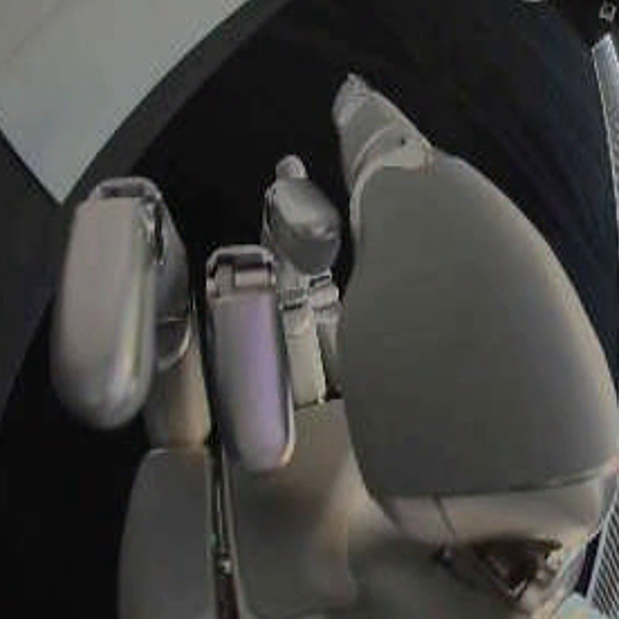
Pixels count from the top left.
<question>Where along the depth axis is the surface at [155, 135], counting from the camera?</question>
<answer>26.9 cm.</answer>
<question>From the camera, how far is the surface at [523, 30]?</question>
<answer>99.9 cm.</answer>
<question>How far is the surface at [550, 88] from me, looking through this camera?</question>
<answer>99.5 cm.</answer>
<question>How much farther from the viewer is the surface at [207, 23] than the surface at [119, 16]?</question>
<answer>8.3 cm.</answer>
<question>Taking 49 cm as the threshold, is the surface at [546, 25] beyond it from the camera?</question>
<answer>Yes.</answer>
